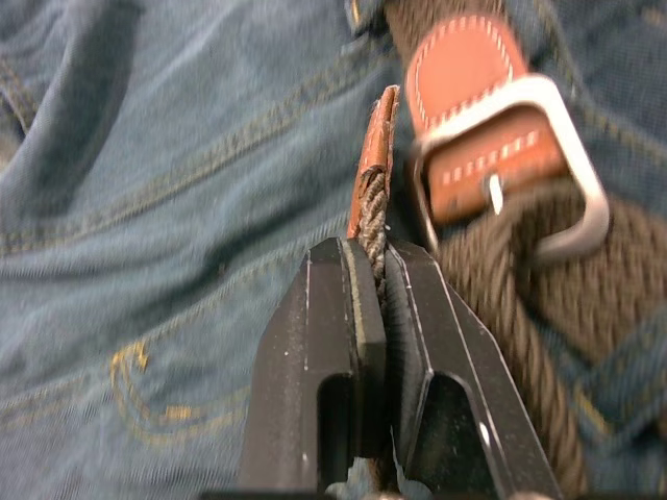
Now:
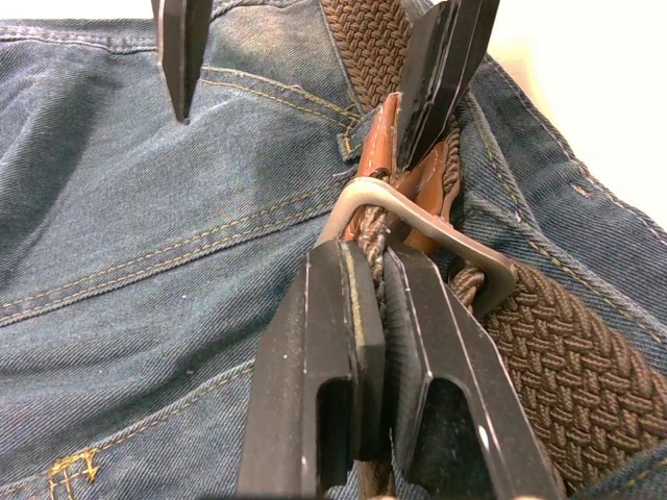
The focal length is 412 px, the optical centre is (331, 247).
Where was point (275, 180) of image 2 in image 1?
[288, 70]
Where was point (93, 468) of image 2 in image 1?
[144, 356]
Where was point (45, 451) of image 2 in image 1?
[105, 341]
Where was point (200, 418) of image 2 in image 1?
[231, 309]
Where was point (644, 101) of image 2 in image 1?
out of view
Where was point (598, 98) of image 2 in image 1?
out of view
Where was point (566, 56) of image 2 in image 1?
out of view
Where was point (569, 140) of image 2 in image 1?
out of view
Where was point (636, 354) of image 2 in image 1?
out of view
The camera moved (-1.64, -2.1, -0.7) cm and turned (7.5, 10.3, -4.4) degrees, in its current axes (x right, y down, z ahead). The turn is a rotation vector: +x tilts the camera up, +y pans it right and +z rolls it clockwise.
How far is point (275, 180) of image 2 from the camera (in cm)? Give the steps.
Same point in image 1: (288, 70)
Lens distortion: small
Without the rotation = (288, 70) rotated by (-7.5, -10.3, 4.4) degrees = (226, 121)
Disparity in y = 121 - 180 = -59 px
Pixels from centre = 121 - 247 = -126 px
Depth = (focal length * move down - pixels from centre * move ahead) / disparity = (412 * (-2.1) - (-126) * (-0.7)) / (-59) = (-865.2 - 88.2) / (-59) = -953.4 / (-59) = 16.2 cm
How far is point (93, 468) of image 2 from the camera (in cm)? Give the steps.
Same point in image 1: (144, 356)
Lens distortion: small
Without the rotation = (144, 356) rotated by (-7.5, -10.3, 4.4) degrees = (22, 412)
Disparity in x = 22 - 93 = -71 px
Pixels from centre = 22 - 331 = -309 px
Depth = (focal length * move right - pixels from centre * move ahead) / disparity = (412 * (-1.64) - (-309) * (-0.7)) / (-71) = (-675.68 - 216.3) / (-71) = -891.98 / (-71) = 12.6 cm
